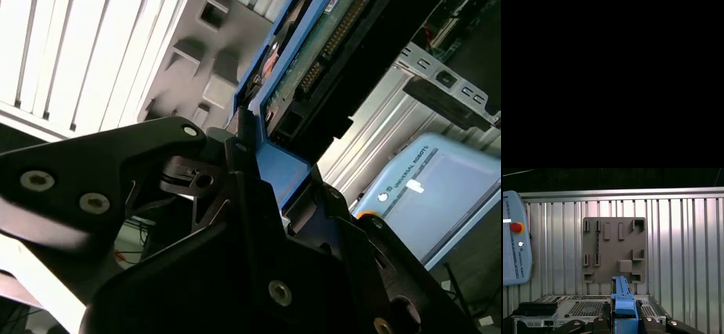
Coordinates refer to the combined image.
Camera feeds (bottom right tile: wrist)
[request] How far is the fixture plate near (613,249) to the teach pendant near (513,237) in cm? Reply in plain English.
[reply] It's about 31.6 centimeters.
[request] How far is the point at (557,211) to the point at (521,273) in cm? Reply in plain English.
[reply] It's about 22.6 centimeters.
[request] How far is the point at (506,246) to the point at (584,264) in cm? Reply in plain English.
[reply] It's about 25.1 centimeters.
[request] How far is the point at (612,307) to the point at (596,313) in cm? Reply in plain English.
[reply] It's about 20.3 centimeters.
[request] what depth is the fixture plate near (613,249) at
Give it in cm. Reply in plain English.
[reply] Somewhere near 44.4 centimeters.
